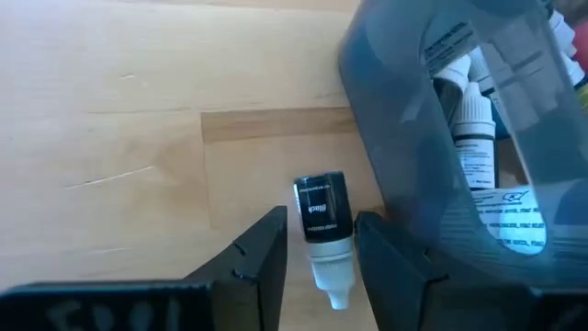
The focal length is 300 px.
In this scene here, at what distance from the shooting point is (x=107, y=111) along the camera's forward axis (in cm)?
9.8

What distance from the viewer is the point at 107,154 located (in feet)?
0.32

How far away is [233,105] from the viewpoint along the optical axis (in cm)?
10.9

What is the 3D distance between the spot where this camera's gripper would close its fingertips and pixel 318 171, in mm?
19

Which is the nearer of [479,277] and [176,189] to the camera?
[479,277]

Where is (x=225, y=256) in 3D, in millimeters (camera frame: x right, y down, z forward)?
(-16, 20, 67)

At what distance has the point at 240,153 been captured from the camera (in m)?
0.11

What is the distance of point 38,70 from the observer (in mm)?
94

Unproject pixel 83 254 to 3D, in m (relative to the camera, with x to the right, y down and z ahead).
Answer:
(-0.066, 0.027, 0.091)

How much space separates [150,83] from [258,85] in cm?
3.8

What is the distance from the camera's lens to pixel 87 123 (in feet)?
0.32

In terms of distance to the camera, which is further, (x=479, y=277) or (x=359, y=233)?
(x=359, y=233)

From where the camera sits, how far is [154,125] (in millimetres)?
101

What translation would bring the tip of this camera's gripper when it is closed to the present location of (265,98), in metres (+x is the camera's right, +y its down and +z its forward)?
(-0.022, -0.045, 0.003)

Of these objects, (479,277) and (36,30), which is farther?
(36,30)

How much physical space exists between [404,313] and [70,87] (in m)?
0.12

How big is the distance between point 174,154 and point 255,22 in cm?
5.9

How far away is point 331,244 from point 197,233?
0.04 metres

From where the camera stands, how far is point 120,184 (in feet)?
0.32

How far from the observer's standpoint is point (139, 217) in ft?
0.32

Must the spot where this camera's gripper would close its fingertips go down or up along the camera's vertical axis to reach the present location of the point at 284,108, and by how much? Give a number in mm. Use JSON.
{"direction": "up", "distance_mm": 42}

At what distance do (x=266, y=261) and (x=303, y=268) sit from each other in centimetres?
4.7

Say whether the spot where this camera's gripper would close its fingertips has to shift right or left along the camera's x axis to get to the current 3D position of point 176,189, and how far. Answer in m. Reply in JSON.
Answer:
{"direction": "left", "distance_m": 0.051}

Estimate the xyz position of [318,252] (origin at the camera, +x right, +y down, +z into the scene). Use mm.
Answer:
(7, 29, 101)
